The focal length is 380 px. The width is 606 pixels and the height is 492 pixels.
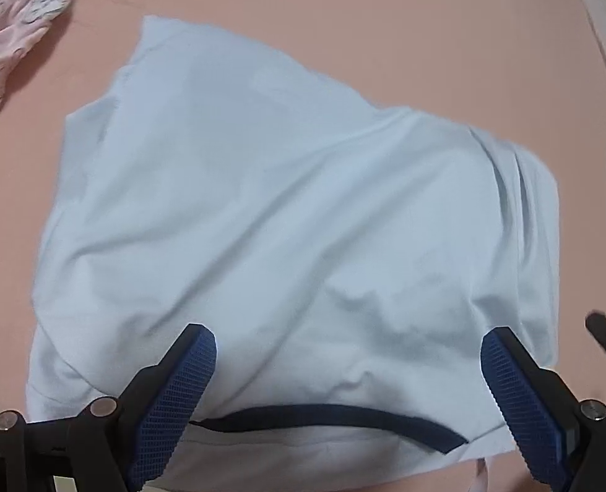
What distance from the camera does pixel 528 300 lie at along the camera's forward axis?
0.740 ft

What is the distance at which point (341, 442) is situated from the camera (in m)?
0.20

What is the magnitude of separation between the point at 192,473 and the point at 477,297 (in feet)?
0.64

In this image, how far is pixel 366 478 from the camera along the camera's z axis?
21.0cm

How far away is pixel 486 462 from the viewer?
249mm

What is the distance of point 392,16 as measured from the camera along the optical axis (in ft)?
1.10

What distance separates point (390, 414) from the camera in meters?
0.20

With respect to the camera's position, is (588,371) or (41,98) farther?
(588,371)

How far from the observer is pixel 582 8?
0.59 m

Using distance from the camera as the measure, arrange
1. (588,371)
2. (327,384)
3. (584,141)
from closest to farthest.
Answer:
(327,384) < (588,371) < (584,141)

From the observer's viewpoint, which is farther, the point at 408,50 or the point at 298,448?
the point at 408,50

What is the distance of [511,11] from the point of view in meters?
0.43

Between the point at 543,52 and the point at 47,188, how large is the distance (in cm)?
61.2

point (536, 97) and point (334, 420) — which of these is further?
point (536, 97)

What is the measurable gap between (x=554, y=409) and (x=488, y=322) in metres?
0.16

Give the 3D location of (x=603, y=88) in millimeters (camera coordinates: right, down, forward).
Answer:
(524, -278, 484)

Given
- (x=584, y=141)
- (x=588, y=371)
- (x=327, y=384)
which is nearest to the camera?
(x=327, y=384)

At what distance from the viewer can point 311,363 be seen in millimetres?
194

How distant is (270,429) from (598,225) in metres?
0.43

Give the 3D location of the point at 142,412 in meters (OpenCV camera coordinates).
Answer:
(-0.037, 0.037, 0.075)

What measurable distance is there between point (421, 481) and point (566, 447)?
217mm

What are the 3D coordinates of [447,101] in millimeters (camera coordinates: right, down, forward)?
(134, -137, 328)

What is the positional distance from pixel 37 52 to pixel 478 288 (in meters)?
0.35
